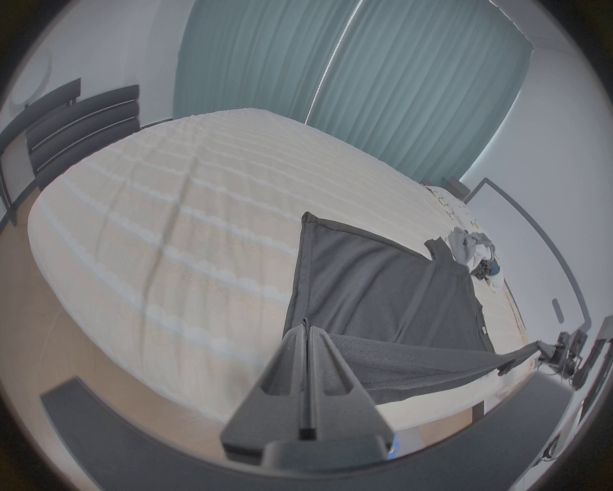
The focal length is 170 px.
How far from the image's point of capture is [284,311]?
0.19 metres

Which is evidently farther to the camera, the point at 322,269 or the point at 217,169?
the point at 217,169

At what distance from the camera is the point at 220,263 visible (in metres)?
0.20

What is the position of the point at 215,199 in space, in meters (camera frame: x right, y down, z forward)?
(-0.160, -0.081, 0.264)

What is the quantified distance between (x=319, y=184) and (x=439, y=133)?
5.584ft

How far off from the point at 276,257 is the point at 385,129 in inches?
65.37

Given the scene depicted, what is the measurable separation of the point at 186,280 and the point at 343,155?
0.81 metres

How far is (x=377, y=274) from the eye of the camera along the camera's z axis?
28.2 centimetres

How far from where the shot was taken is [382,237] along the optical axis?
35.6 centimetres

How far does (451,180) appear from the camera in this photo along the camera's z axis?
4.399 feet

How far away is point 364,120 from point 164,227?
5.500 ft

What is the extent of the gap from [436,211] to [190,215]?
1.11 m

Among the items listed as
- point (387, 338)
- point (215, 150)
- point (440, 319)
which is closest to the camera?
point (387, 338)

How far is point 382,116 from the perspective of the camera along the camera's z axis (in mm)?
1167

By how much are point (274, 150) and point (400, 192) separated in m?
0.60

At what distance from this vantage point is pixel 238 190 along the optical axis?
0.986ft

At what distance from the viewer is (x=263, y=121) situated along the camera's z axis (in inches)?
28.47

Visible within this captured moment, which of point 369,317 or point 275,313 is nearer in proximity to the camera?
point 275,313

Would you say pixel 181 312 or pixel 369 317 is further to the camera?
pixel 369 317

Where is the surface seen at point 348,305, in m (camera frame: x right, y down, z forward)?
(0.059, 0.083, 0.218)

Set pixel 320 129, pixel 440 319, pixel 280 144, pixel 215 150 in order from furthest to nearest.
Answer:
1. pixel 320 129
2. pixel 280 144
3. pixel 215 150
4. pixel 440 319

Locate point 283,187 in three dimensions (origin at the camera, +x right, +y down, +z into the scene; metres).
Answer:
(-0.052, -0.131, 0.360)

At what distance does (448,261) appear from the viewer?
1.448 ft
